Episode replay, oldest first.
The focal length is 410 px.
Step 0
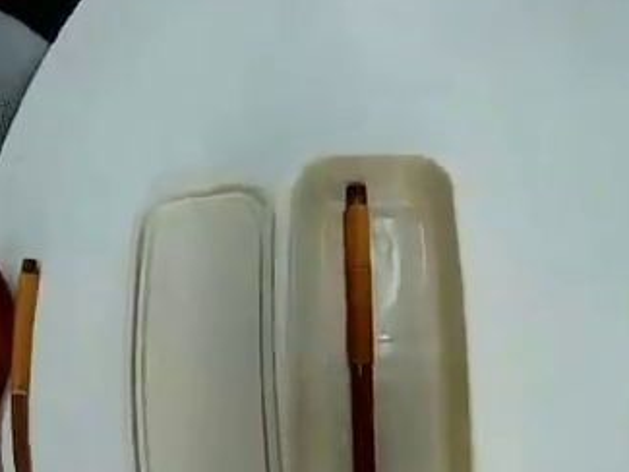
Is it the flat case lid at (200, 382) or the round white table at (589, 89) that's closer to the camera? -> The flat case lid
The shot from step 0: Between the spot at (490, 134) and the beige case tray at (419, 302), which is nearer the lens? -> The beige case tray at (419, 302)
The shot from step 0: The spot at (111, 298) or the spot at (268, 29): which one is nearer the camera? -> The spot at (111, 298)
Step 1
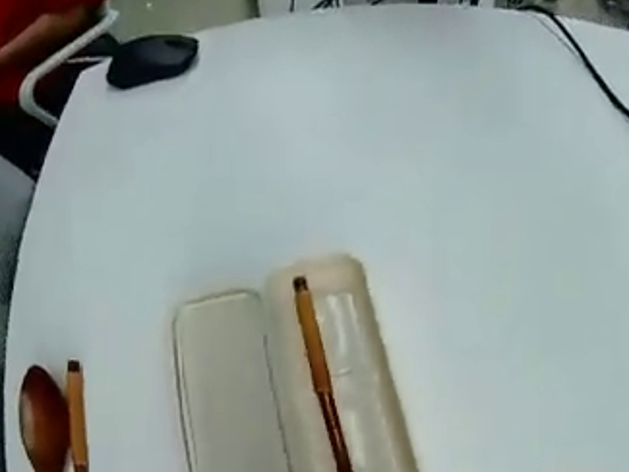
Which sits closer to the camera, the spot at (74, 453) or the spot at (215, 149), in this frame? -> The spot at (74, 453)
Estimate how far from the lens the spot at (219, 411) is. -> 19 centimetres
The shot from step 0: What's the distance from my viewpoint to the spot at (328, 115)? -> 17 centimetres
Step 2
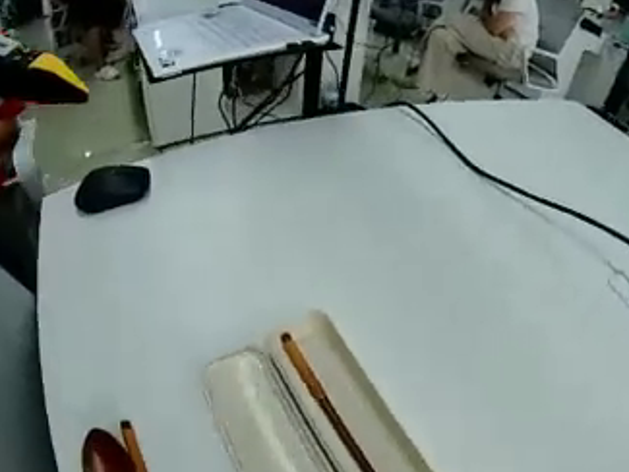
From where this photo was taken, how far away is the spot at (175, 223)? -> 43 centimetres
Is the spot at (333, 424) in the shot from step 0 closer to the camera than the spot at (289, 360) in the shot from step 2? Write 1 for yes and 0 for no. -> 1
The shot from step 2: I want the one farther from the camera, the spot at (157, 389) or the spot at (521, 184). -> The spot at (521, 184)
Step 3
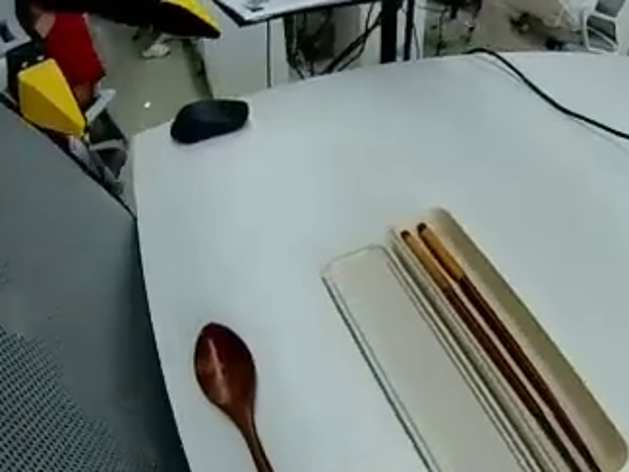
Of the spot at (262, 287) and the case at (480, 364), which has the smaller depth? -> The case at (480, 364)
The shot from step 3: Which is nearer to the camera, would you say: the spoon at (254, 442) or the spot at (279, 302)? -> The spoon at (254, 442)
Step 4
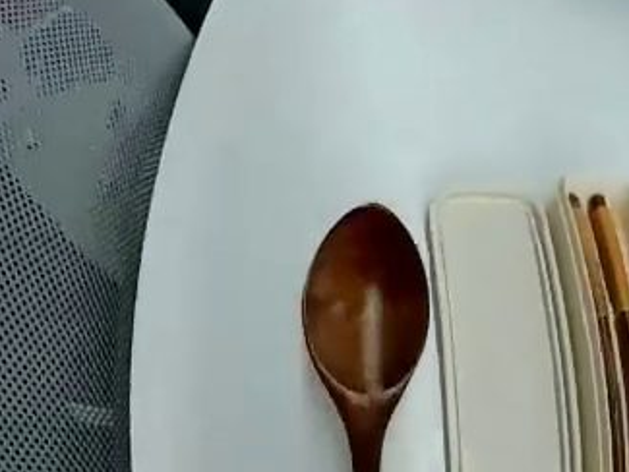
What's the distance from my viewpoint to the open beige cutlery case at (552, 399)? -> 14 centimetres
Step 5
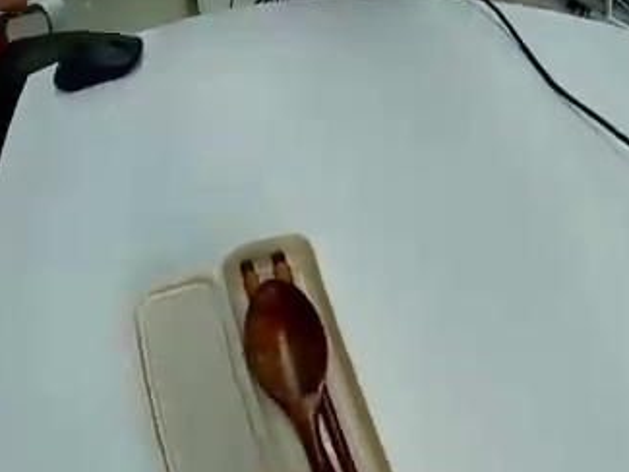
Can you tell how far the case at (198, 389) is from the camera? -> 20 centimetres
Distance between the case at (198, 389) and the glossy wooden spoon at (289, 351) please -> 6 centimetres
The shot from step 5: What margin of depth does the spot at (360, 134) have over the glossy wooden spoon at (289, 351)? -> 12 centimetres
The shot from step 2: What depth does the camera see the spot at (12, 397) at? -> 25 centimetres
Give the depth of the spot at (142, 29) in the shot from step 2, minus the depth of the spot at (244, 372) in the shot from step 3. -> 45 centimetres
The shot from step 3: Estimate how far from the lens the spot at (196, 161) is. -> 45 centimetres
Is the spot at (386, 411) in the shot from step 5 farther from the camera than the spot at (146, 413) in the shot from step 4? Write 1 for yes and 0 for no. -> 1
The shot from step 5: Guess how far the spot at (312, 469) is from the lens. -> 17 centimetres
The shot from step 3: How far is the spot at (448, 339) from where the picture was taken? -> 26 centimetres
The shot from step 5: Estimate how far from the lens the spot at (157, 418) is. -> 19 centimetres
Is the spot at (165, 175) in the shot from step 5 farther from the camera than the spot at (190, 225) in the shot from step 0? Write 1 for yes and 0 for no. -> 1
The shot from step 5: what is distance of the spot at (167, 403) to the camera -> 19 centimetres
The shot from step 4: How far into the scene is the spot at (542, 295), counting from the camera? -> 16 centimetres
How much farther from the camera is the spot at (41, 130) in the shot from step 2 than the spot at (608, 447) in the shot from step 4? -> 239 centimetres
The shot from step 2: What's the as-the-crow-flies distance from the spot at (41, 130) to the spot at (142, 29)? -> 252 centimetres
